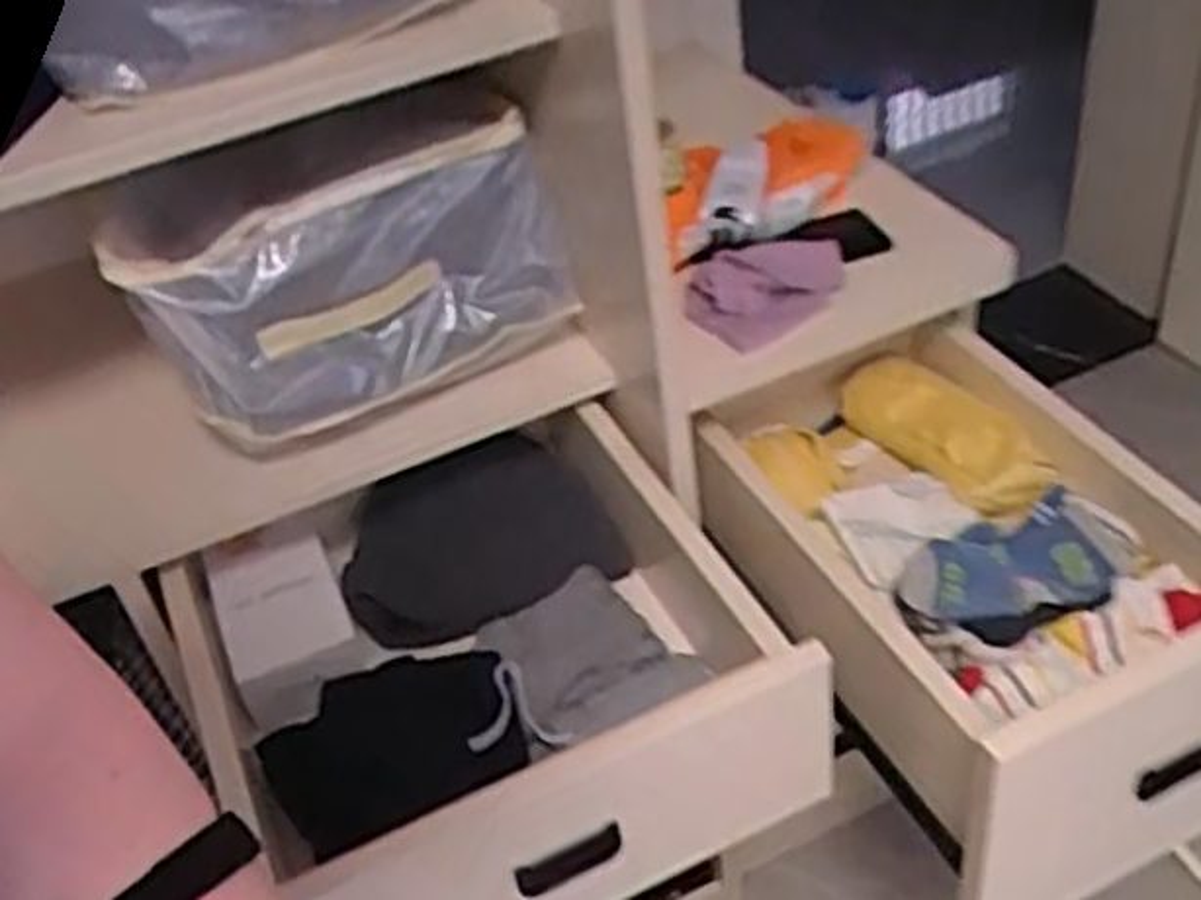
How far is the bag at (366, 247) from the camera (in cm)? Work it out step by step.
Edge pixels: (140, 324), (549, 197)
Physical size ≈ 32.6 cm
Size in pixels = √((549 - 140)² + (324 - 197)²) = 428 px
Focal length ≈ 1260 px
Depth = focal length · physical size / size in pixels = 1260 · 32.6 / 428 = 96.0 cm
